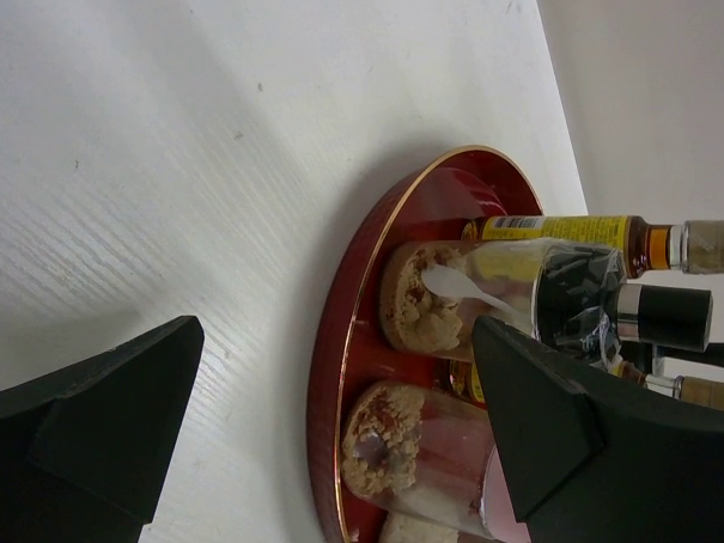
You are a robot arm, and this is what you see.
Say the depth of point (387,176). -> Approx. 26.1 centimeters
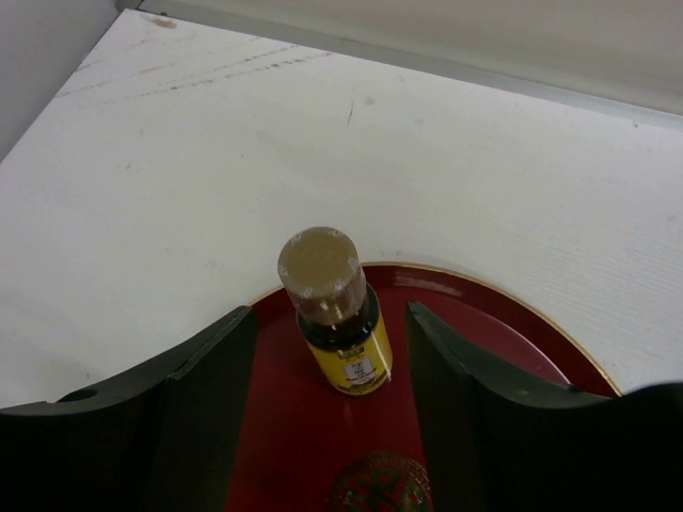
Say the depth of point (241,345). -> Approx. 13.0 centimeters
